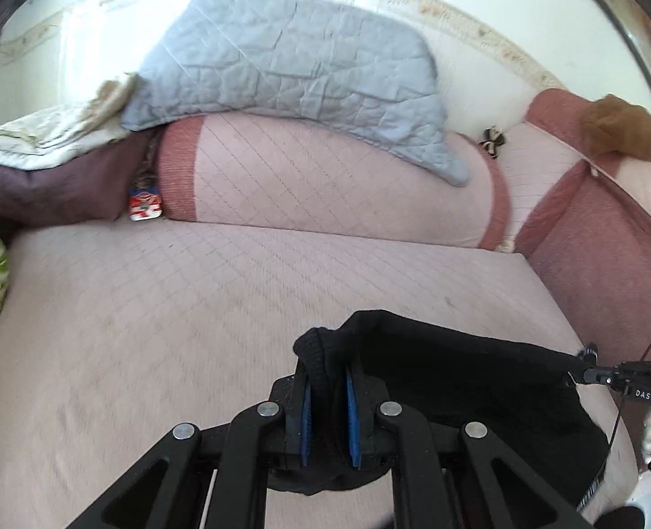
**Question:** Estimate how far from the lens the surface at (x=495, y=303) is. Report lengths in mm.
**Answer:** 438

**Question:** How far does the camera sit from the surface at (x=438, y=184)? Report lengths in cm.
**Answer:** 50.9

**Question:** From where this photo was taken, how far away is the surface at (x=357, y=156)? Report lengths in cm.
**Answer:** 47.0

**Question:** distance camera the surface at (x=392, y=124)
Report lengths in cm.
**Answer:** 42.4

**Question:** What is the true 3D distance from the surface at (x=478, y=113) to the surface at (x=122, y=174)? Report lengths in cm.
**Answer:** 91.9

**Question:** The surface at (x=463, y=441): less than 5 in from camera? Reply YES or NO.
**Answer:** YES

